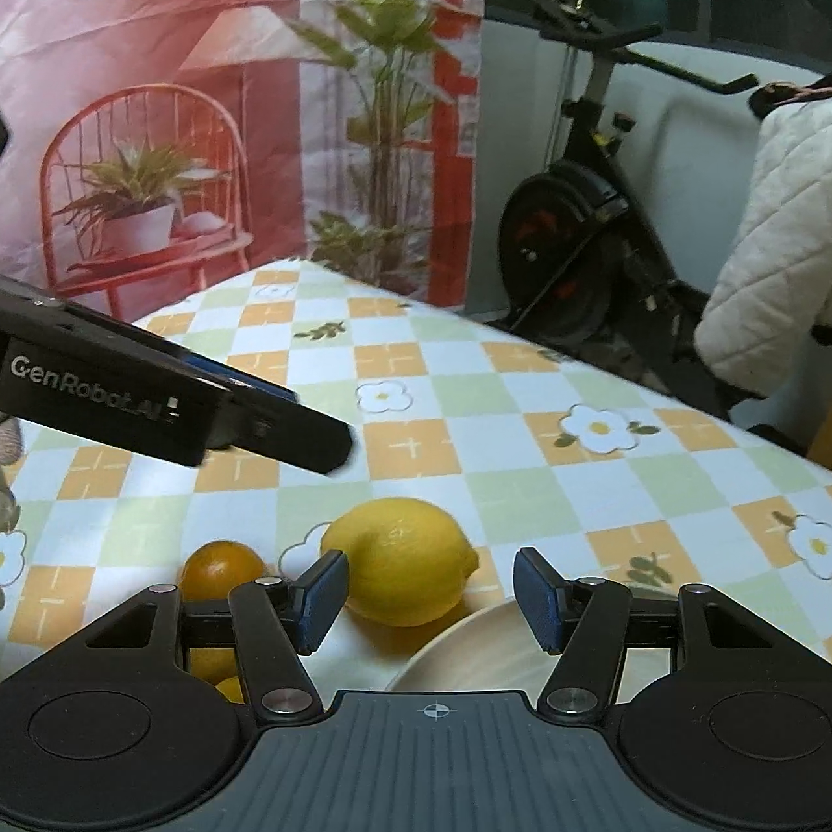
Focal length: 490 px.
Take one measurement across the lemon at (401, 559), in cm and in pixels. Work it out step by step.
Actual size ~ 5.6 cm
Endpoints: (374, 500), (431, 621)
Size in pixels = sqrt((431 - 374)**2 + (621 - 500)**2) = 134 px
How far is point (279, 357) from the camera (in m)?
0.384
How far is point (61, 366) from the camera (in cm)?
6.8
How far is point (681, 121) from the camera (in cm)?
92.2
